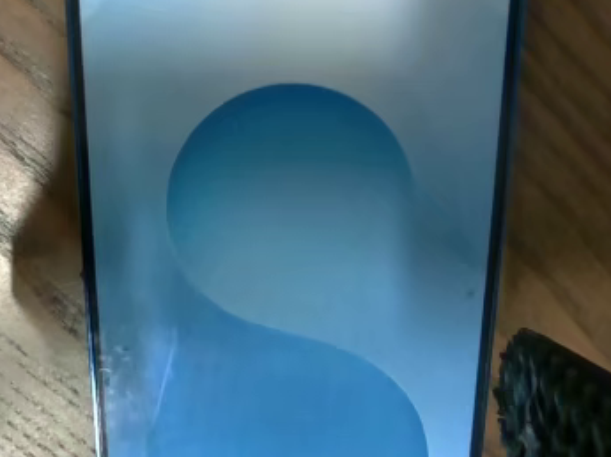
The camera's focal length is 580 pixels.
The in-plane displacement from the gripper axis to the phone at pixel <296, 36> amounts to 0.01 m to the right and 0.05 m up.
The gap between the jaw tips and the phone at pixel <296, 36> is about 0.06 m.
